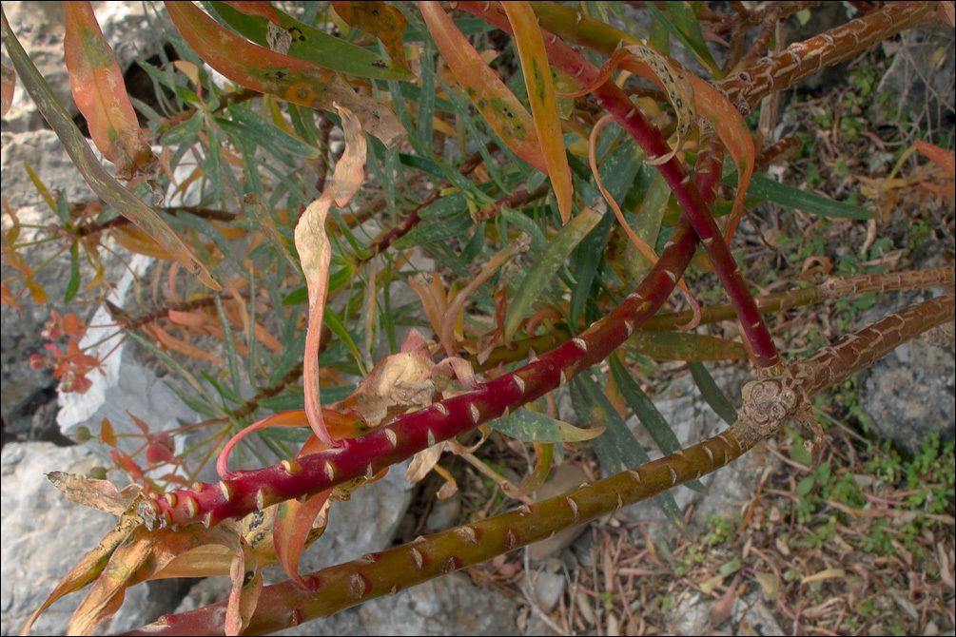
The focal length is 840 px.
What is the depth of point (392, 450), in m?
0.201
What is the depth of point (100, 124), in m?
0.205
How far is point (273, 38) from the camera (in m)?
0.223
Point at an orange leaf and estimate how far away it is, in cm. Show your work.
Pixel: (730, 139)
Edge pixels: (699, 77), (731, 236)
Apparent size = √((731 - 699)² + (236 - 77)²) = 162 px
Actual size ≈ 4.7 cm
Depth = focal length · actual size / apparent size = 840 · 4.7 / 162 = 24.4 cm
